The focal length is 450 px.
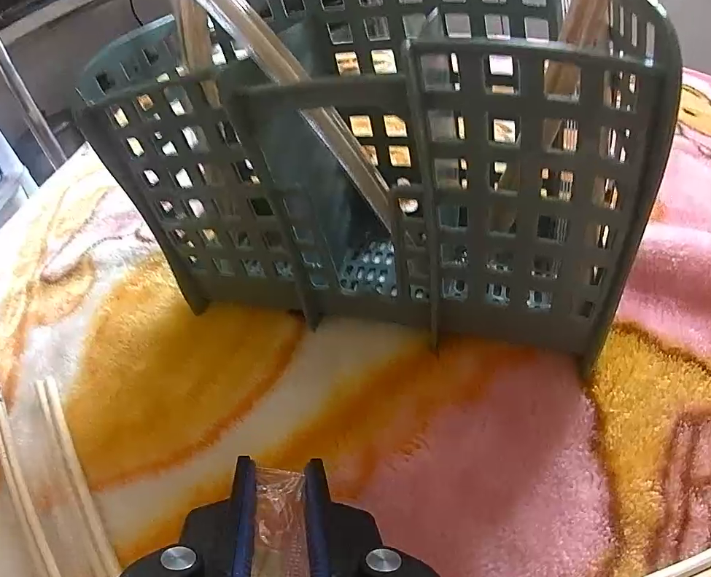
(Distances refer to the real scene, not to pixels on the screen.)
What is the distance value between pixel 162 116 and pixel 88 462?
0.444 ft

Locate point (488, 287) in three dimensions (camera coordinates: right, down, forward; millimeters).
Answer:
(44, -1, 145)

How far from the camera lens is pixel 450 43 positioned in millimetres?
89

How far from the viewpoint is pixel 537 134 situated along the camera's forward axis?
9.8 centimetres

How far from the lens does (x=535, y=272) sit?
0.433 ft

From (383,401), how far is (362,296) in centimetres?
4.0

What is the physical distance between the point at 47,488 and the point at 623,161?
0.747ft

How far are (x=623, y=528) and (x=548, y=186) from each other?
100 millimetres

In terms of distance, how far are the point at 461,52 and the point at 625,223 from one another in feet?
0.20

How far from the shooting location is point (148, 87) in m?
0.12

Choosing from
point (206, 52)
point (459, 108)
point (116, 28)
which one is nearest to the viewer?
point (459, 108)

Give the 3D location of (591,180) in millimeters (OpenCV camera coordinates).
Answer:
(60, -29, 101)

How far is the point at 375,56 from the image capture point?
166 mm

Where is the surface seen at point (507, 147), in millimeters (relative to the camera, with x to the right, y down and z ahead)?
(38, -36, 104)

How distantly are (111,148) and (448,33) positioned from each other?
5.05 inches

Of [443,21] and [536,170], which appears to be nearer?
[536,170]

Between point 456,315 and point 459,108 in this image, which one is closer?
point 459,108

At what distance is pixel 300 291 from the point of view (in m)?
0.17

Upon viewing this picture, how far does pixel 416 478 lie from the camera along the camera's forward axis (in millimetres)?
127

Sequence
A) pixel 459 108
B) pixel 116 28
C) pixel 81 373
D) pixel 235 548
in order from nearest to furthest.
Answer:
pixel 235 548 → pixel 459 108 → pixel 81 373 → pixel 116 28

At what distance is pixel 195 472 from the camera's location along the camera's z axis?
0.453ft

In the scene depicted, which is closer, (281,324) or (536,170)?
(536,170)

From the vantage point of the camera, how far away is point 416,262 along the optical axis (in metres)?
0.14
